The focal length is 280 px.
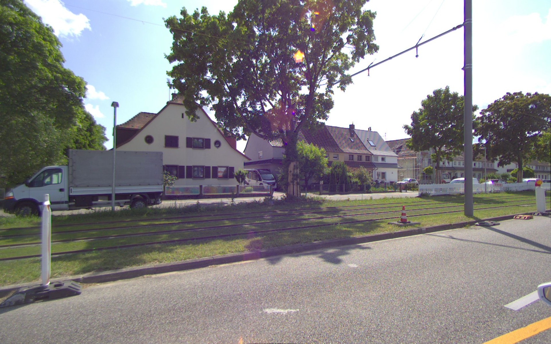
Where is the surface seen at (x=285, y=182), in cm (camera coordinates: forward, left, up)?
(1822, -50, -50)

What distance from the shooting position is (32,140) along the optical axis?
17518 millimetres

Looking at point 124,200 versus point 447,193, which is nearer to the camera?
point 124,200

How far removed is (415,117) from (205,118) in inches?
817

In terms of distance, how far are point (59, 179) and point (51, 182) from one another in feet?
0.98

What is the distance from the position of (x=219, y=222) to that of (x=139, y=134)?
65.6 feet

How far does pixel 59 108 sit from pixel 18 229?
553cm

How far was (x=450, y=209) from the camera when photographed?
525 inches

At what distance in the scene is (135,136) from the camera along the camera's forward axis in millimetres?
25712

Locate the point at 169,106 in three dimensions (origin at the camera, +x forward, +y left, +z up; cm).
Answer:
(2730, 1049, 632)

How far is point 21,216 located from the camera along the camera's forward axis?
33.3 ft

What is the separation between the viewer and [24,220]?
986 centimetres

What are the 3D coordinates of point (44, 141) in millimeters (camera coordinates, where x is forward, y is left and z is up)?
(18145, 14964, 2034)

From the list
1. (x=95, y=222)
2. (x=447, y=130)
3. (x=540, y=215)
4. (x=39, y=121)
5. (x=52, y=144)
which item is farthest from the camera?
(x=447, y=130)

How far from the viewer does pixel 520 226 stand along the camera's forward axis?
9081mm

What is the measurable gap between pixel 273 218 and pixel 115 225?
5235 mm

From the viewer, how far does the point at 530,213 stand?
12.3 metres

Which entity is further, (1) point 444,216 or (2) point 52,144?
(2) point 52,144

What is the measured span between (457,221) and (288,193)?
10068 millimetres

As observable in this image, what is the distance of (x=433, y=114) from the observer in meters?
26.0

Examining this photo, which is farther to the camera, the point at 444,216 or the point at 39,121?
the point at 39,121

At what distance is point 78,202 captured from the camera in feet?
39.8

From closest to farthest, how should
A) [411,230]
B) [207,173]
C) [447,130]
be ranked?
[411,230], [447,130], [207,173]
